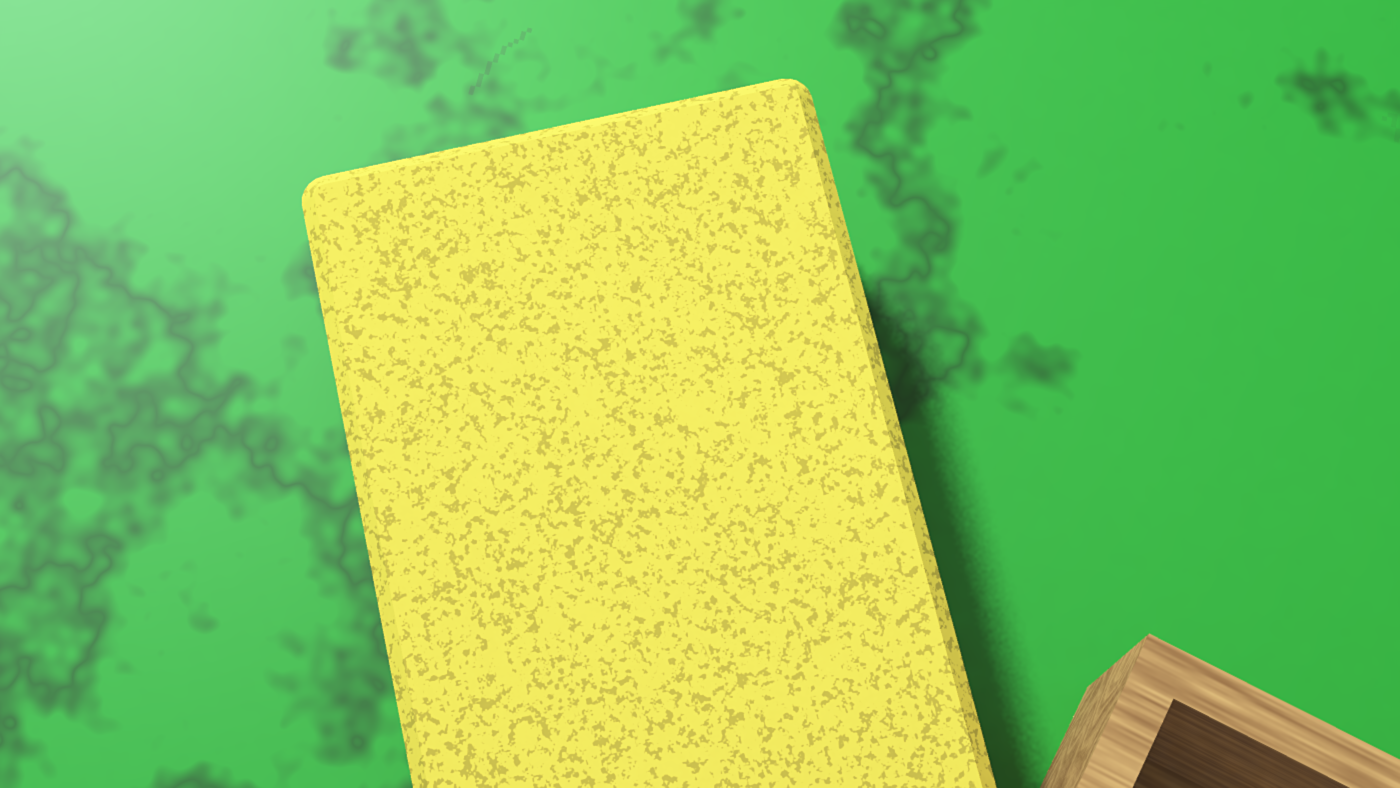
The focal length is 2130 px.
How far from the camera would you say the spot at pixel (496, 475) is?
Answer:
Roughly 272mm
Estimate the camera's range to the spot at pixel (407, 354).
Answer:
Roughly 277mm
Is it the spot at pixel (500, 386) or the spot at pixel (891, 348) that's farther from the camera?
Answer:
The spot at pixel (891, 348)
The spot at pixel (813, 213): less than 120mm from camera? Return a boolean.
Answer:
False
